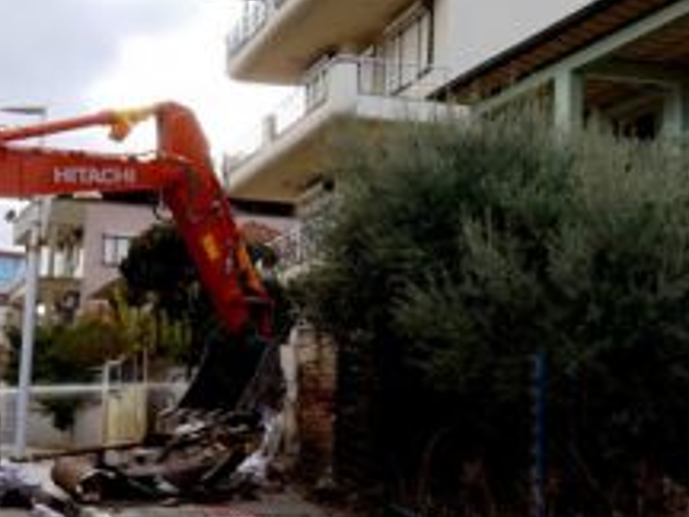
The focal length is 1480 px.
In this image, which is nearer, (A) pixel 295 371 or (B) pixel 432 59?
(A) pixel 295 371

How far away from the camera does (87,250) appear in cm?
5501

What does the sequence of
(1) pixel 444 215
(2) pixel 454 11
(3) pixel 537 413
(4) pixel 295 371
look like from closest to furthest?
(3) pixel 537 413, (1) pixel 444 215, (4) pixel 295 371, (2) pixel 454 11

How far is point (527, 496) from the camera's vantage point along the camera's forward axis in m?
11.8

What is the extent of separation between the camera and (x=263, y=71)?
36.7 meters

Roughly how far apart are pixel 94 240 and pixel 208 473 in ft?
131

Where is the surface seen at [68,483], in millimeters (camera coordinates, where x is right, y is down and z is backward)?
(-2918, 2380, -15774)

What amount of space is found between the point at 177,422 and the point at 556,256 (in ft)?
24.6

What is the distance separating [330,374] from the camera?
1616 centimetres

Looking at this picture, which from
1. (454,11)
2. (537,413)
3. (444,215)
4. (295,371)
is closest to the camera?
(537,413)

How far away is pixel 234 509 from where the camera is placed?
14.8 m

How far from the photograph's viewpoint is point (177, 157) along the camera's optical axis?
722 inches

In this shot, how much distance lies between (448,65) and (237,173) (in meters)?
7.52

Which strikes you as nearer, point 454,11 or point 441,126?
point 441,126

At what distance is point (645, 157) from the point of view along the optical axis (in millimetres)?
13363

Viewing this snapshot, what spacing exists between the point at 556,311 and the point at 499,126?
3.04 m

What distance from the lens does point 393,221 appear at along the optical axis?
13756 millimetres

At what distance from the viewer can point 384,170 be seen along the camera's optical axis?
13.9 meters

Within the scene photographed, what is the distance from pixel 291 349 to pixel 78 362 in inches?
813

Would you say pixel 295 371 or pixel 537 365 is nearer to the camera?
pixel 537 365

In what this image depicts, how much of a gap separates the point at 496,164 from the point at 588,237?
225 centimetres

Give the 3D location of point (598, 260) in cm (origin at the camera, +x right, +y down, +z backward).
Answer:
(199, 1, -1157)

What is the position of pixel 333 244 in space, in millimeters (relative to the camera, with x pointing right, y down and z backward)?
(-107, -142, -14491)
